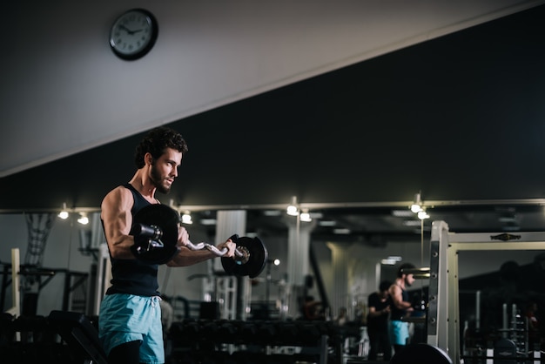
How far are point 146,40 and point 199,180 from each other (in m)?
1.46

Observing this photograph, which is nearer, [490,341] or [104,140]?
[104,140]

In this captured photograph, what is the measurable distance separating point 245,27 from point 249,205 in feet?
5.89

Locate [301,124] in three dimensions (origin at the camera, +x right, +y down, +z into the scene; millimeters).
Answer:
(269, -525, 5938)

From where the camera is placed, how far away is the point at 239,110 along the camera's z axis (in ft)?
19.6

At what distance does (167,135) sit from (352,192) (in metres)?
3.80

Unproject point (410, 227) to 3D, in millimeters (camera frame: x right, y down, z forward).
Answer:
(1340, 444, 6258)

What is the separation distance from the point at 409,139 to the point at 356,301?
8.82 ft

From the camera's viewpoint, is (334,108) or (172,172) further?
(334,108)

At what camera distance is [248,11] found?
558 centimetres

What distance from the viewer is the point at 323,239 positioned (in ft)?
27.7

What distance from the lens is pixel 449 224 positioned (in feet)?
20.0

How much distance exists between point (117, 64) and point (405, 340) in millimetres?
3758

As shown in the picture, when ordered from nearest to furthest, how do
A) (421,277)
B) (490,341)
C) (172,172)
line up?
(172,172) < (421,277) < (490,341)

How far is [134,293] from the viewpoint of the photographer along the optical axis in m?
2.21

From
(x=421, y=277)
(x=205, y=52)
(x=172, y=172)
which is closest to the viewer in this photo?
(x=172, y=172)

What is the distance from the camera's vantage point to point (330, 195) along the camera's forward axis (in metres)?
6.14

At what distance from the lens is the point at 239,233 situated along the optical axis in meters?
7.33

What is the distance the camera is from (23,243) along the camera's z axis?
6.27m

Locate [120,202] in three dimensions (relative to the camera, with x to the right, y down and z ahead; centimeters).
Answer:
(-52, 7, 221)

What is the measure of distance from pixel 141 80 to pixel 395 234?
10.6 ft

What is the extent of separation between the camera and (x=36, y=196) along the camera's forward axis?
6.38 m
